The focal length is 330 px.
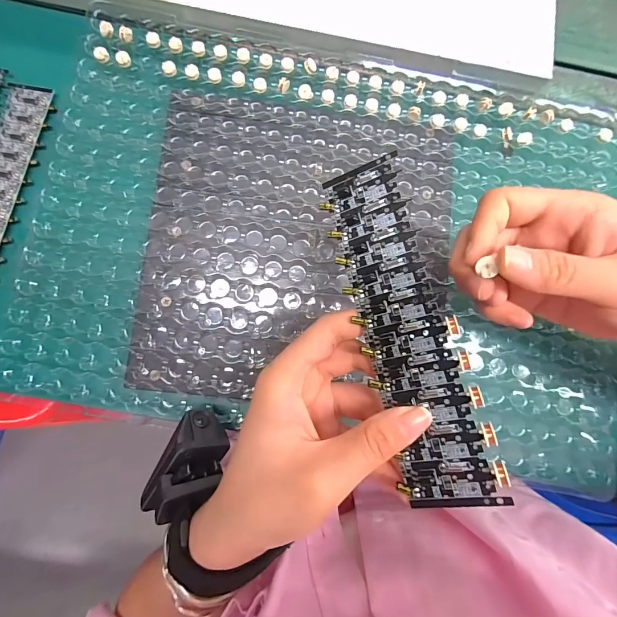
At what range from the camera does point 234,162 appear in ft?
0.80

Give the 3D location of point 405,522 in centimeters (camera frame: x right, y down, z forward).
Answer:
(6.4, 14.0, 23.5)

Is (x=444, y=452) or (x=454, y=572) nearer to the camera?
(x=444, y=452)

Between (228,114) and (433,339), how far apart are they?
0.724ft

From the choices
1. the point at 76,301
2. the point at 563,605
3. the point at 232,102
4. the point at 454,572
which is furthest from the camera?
the point at 232,102

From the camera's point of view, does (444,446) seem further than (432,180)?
No

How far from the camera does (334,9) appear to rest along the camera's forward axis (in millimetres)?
251

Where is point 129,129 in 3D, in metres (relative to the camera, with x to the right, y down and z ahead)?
(-0.136, -0.137, 0.238)

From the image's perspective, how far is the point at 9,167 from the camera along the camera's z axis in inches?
9.42

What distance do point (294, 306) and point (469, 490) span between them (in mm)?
147

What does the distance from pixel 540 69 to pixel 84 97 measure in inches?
14.11

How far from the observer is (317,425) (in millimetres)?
181

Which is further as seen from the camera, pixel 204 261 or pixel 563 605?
pixel 204 261

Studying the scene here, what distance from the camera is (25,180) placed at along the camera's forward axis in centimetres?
24.1

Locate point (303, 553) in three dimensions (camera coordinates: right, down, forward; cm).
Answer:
(-0.4, 15.7, 22.7)

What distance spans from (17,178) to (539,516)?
1.427ft

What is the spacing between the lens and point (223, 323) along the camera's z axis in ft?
0.79

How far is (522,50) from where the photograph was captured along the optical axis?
10.49 inches

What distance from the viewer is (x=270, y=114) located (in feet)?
0.82

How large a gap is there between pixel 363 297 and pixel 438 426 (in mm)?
68

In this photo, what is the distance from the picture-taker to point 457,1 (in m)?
0.27

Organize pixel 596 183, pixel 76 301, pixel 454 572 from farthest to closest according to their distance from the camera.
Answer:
pixel 596 183 → pixel 76 301 → pixel 454 572

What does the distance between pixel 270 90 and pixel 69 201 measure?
17.4cm
